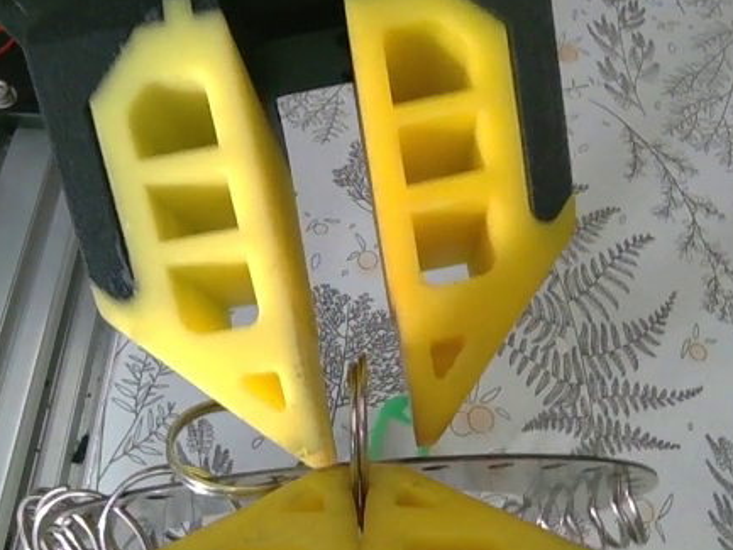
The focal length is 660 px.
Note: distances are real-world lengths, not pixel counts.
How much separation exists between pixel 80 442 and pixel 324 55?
196 millimetres

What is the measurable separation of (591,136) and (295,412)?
28.5 centimetres

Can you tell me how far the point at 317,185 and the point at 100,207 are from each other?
0.730 ft

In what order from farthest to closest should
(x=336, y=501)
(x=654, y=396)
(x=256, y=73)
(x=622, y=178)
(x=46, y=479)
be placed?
1. (x=622, y=178)
2. (x=654, y=396)
3. (x=46, y=479)
4. (x=256, y=73)
5. (x=336, y=501)

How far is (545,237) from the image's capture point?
89mm

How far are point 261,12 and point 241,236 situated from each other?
0.159 feet

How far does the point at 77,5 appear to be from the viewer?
0.085m

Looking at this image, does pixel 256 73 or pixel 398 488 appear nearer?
pixel 398 488

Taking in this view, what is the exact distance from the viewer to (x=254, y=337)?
0.089 meters

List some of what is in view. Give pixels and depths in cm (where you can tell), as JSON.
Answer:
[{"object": "thin keyring", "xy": [358, 390]}, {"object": "green key", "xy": [388, 417], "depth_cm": 25.8}]

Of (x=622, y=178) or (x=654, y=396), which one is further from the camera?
(x=622, y=178)

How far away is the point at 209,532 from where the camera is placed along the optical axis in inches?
2.89

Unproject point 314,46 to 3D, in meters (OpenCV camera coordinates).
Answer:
(-0.010, -0.044, 0.125)

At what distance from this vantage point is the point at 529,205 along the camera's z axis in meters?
0.088

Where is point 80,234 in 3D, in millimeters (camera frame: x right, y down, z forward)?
(-38, -5, 87)

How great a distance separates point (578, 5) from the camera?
1.244ft

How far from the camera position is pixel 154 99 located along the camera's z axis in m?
0.086

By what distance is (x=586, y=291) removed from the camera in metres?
0.290
